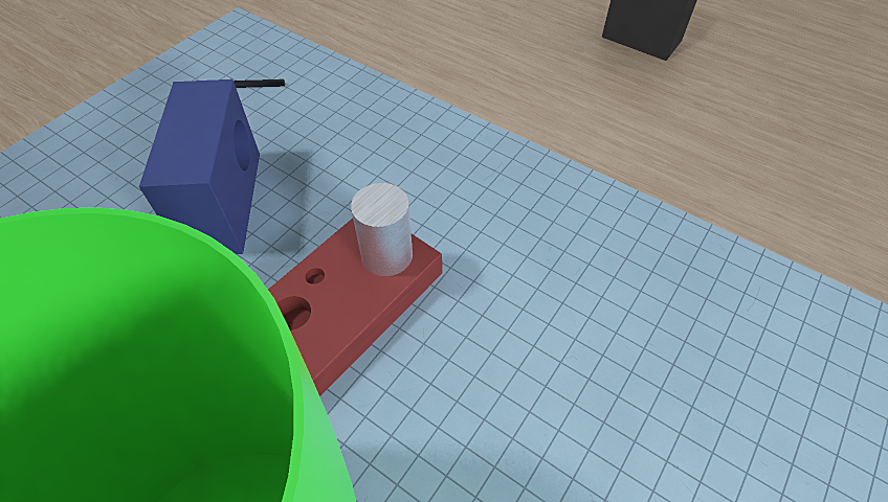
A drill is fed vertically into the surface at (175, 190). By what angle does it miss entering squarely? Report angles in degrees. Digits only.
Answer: 89
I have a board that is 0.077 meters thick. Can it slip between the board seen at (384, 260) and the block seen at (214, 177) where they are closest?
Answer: no
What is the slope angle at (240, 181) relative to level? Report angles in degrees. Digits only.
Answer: 90
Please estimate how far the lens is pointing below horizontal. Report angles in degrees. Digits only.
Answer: 54
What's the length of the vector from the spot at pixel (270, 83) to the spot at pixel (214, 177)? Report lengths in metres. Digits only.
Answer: 0.143
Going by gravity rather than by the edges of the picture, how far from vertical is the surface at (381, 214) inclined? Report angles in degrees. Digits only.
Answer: 90
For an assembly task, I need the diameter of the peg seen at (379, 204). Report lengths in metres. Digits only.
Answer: 0.026
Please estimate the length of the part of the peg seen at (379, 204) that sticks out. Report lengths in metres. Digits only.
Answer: 0.039
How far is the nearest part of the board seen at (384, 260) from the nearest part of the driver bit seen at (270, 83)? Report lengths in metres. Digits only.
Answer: 0.139
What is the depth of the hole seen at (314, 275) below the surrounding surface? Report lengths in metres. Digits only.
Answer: 0.005
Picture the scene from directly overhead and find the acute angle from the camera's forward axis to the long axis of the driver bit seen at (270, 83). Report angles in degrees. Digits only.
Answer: 87
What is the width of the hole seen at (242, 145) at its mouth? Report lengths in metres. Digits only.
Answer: 0.028
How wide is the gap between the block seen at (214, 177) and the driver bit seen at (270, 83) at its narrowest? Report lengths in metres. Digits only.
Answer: 0.064
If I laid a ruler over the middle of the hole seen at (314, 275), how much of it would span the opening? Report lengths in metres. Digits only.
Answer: 0.009
